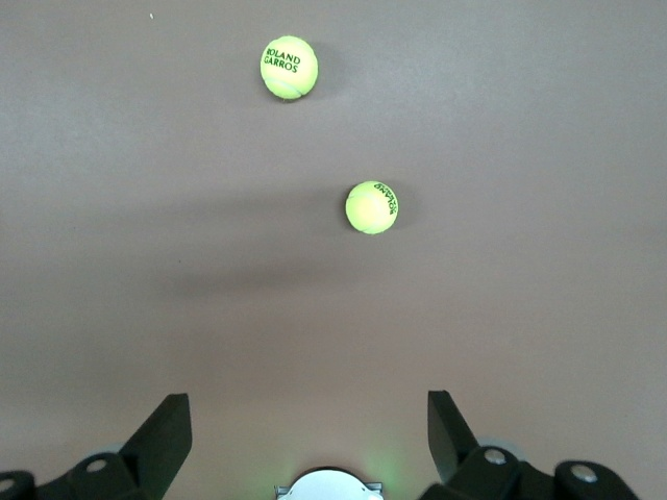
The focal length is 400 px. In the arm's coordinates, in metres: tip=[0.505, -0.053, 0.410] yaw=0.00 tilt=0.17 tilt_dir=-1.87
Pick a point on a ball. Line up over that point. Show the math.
Ball: at (288, 67)
Going straight down, the gripper lands at: (339, 213)
Error right in the image: about -0.055 m
Error up in the image: about 0.180 m
Image right, in the arm's axes = (cos(yaw), sin(yaw)) = (cos(0.00), sin(0.00)) = (1.000, 0.000)
Image up, in the arm's axes = (-sin(yaw), cos(yaw)) = (0.000, 1.000)
Move = error right * image right + error up * image up = -0.055 * (1.000, 0.000) + 0.180 * (0.000, 1.000) = (-0.055, 0.180) m
Target = tip + move = (0.505, -0.053) + (-0.055, 0.180) = (0.450, 0.127) m
Length of the move = sqrt((-0.055)^2 + 0.180^2) = 0.188 m
Lined up to begin with (within 0.02 m)? 0.188 >= 0.02, so no
